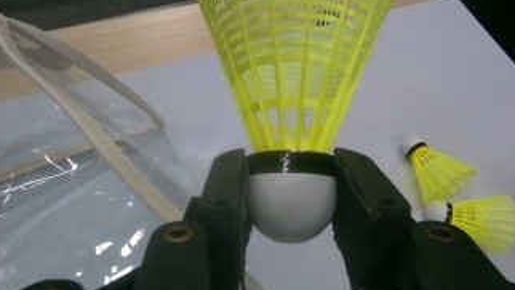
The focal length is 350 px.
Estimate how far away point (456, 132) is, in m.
0.467
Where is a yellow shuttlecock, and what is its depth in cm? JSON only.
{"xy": [445, 175], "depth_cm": 37.0}
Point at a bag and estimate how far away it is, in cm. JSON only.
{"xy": [51, 177], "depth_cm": 33.1}
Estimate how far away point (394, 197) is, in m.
0.078
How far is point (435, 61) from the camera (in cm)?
51.7
